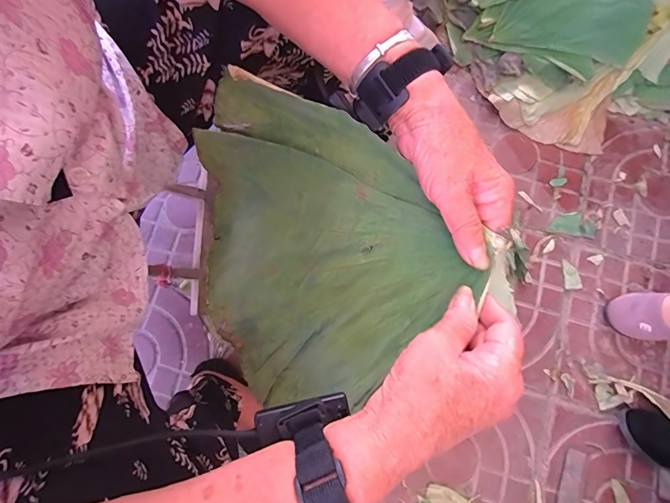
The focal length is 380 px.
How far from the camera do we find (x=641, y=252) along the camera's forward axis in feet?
2.617

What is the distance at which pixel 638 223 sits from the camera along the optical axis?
0.804 meters

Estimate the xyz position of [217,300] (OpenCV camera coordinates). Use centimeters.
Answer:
(-13.4, 5.5, 42.8)

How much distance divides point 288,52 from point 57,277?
0.303m

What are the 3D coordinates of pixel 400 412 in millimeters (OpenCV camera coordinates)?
(36, 91, 218)

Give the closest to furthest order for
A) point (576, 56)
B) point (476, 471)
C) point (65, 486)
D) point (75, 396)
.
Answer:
point (65, 486) < point (75, 396) < point (476, 471) < point (576, 56)

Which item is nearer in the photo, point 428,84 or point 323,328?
point 428,84

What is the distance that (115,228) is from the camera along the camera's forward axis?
0.312m

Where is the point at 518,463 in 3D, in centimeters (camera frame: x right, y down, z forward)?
(33.4, 38.6, 71.0)

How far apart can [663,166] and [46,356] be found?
3.610ft

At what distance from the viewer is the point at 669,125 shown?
0.852 meters

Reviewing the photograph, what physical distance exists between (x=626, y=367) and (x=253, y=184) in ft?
2.587

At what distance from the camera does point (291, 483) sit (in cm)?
20.9

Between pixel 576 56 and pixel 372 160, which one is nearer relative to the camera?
pixel 372 160

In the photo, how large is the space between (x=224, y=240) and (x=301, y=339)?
0.508ft

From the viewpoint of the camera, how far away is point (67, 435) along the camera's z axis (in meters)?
0.283

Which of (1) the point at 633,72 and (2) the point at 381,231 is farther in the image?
(1) the point at 633,72

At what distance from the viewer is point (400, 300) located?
31.1 cm

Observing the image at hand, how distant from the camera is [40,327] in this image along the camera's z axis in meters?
0.300

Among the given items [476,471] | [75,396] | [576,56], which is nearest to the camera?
[75,396]

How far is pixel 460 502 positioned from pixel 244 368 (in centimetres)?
51.4

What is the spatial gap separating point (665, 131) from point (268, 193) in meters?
0.921

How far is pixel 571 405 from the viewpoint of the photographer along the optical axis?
73.4 cm
